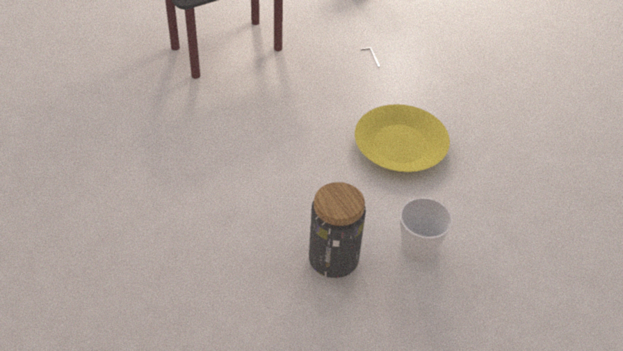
Relative to the camera, the plate at (x=402, y=138) sits at a depth of 141 cm.
The vector from the plate at (x=402, y=138) to the jar at (x=336, y=229) has a length of 37 cm.
The distance from the camera to the jar at (x=336, y=229) is 110 cm.
The spot at pixel (x=405, y=152) is at a depth of 139 cm.
